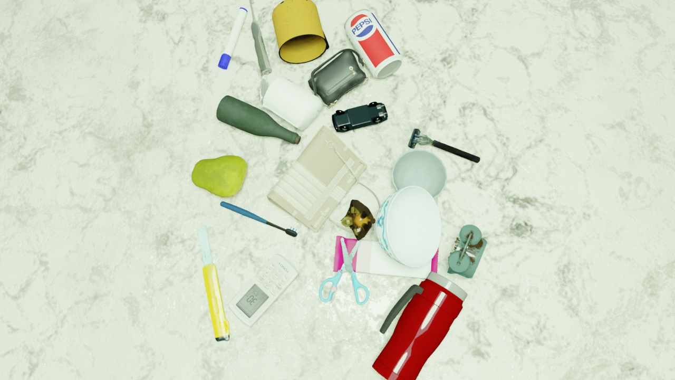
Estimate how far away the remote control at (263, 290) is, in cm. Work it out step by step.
Opposite edges: (288, 261), (237, 317)
True size across the view ≈ 14.2 cm
Apparent size = √((288 − 237)² + (317 − 261)²) = 76 px
Focal length ≈ 480 px
Depth = focal length × true size / apparent size = 480 × 14.2 / 76 = 89.7 cm
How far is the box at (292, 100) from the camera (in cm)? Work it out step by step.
Opposite edges: (267, 83), (317, 116)
True size across the view ≈ 12.0 cm
Apparent size = √((317 − 267)² + (116 − 83)²) = 60 px
Depth = focal length × true size / apparent size = 480 × 12.0 / 60 = 96.0 cm
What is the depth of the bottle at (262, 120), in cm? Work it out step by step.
Opposite edges: (218, 105), (299, 141)
True size across the view ≈ 17.9 cm
Apparent size = √((299 − 218)² + (141 − 105)²) = 89 px
Depth = focal length × true size / apparent size = 480 × 17.9 / 89 = 96.5 cm
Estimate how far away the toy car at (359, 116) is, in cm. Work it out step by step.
Opposite edges: (332, 123), (386, 109)
True size across the view ≈ 11.2 cm
Apparent size = √((386 − 332)² + (123 − 109)²) = 56 px
Depth = focal length × true size / apparent size = 480 × 11.2 / 56 = 96.0 cm
